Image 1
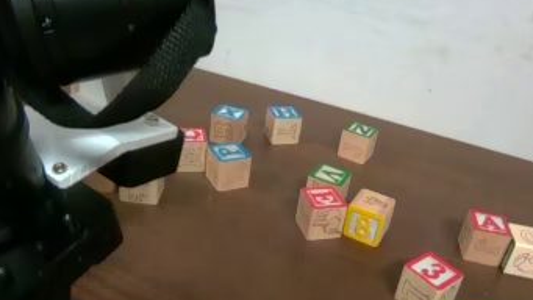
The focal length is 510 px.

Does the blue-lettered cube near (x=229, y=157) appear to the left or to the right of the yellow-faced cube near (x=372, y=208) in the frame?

left

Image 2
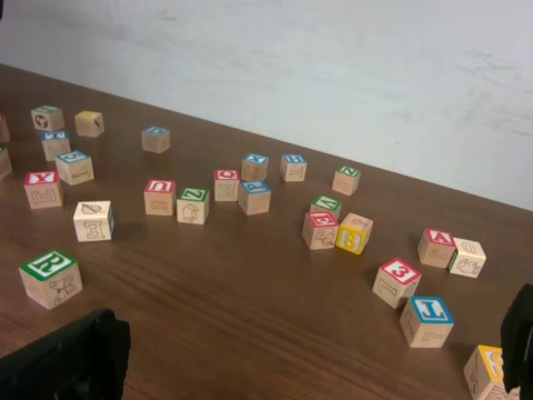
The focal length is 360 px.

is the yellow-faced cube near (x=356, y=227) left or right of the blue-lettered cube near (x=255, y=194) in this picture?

right

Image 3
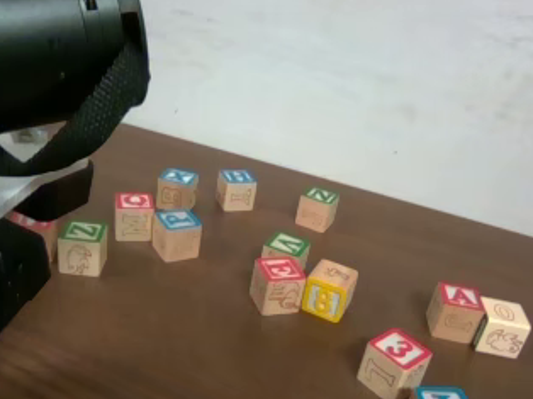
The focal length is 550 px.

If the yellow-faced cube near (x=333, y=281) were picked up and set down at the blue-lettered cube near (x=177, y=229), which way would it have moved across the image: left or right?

left

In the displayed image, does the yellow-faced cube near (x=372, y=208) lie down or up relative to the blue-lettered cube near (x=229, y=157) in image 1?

down

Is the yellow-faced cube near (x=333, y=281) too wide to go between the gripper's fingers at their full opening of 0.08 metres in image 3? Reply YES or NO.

NO

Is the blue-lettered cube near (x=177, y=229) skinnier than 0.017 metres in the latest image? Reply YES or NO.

NO

